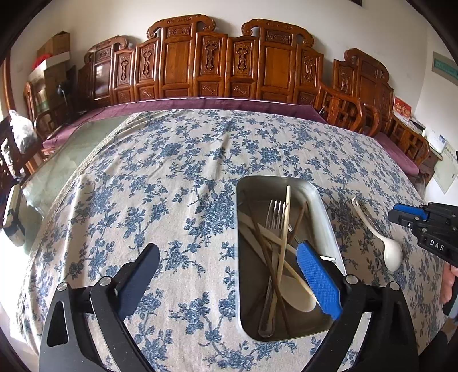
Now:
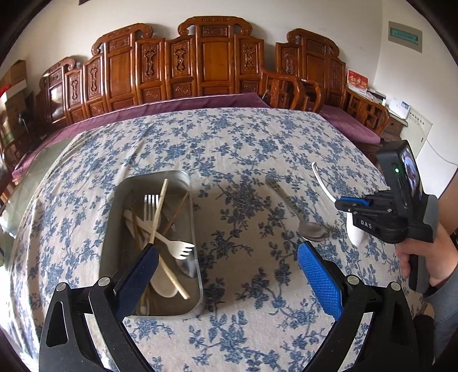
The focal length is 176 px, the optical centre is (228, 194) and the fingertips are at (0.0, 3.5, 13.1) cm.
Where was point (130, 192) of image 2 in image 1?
[241, 192]
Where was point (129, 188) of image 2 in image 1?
[241, 187]
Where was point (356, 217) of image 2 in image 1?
[425, 235]
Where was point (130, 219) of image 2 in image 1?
[249, 226]
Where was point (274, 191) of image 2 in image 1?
[363, 212]
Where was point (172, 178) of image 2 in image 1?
[292, 186]
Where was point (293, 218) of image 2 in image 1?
[379, 238]
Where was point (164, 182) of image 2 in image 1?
[287, 189]
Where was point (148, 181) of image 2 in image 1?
[266, 184]
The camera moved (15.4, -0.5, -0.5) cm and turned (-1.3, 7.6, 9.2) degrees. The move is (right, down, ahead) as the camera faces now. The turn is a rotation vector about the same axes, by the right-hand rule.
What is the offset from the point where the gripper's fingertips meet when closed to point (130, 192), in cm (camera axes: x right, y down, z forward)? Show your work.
Same point in image 1: (241, 192)
Lens distortion: too large to triangulate
Estimated depth ≈ 26.6 cm
Right of the camera ≈ -16.6 cm
Down from the camera ≈ -0.4 cm
From the fingertips = (right, down, depth) - fingertips = (-16.6, -0.4, 26.6) - (0.0, 3.5, 13.1) = (-16.6, -3.9, 13.5) cm
Would the fingertips close on that exact spot? no
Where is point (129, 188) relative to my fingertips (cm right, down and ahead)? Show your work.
Same point in image 1: (241, 187)
Lens distortion: too large to triangulate
Estimated depth ≈ 26.0 cm
Right of the camera ≈ -16.5 cm
Down from the camera ≈ -1.1 cm
From the fingertips = (right, down, depth) - fingertips = (-16.5, -1.1, 26.0) - (0.0, 3.5, 13.1) = (-16.5, -4.6, 12.9) cm
Would the fingertips close on that exact spot? no
